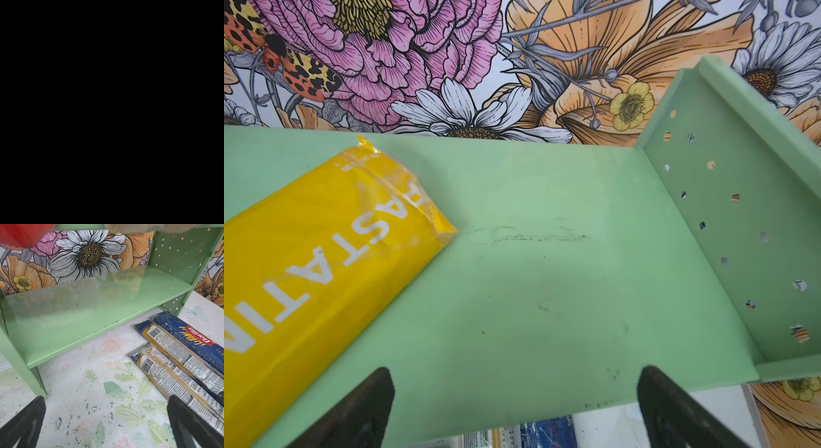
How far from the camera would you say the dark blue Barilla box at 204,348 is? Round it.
36 cm.
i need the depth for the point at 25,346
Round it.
19 cm.
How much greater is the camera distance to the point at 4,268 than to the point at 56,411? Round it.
18 cm.
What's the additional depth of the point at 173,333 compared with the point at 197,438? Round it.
33 cm.
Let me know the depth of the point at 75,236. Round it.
45 cm.
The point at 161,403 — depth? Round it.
29 cm.
